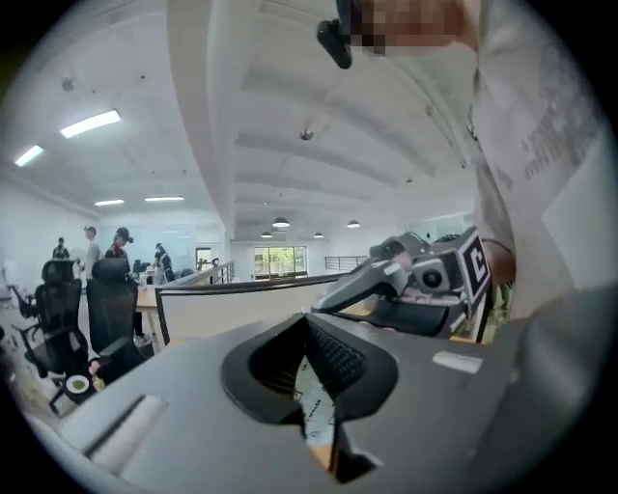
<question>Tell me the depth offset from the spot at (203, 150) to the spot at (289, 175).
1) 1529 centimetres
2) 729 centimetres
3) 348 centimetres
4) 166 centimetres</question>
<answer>3</answer>
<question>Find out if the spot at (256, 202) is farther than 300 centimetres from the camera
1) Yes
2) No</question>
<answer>1</answer>
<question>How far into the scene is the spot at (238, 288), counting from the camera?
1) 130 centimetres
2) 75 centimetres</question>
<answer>2</answer>
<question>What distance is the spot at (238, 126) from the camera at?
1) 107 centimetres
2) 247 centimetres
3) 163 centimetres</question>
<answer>2</answer>
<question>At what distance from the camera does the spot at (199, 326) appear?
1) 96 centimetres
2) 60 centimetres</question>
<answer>2</answer>
